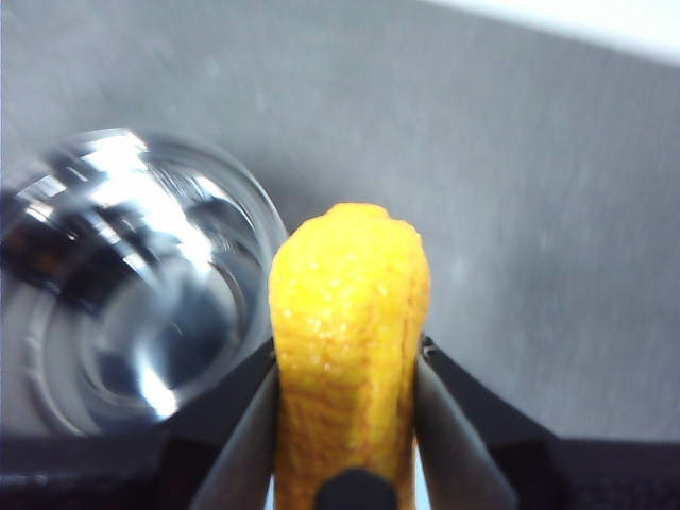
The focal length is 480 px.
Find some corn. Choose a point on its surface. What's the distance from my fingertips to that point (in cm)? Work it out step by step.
Where the fingertips would meet: pixel (348, 345), depth ≈ 13.4 cm
Corn: pixel (351, 275), depth ≈ 9.8 cm
Ahead = object depth − fingertip depth = 9.8 − 13.4 = -3.6 cm
Right of the fingertips ≈ 0.1 cm
Down from the fingertips ≈ -2.1 cm
Straight-line distance = √(ahead² + right² + down²) = √((-3.6)² + 0.1² + (-2.1)²) = 4.2 cm
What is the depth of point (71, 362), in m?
0.370
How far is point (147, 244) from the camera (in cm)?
39.5
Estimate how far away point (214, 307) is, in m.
0.393
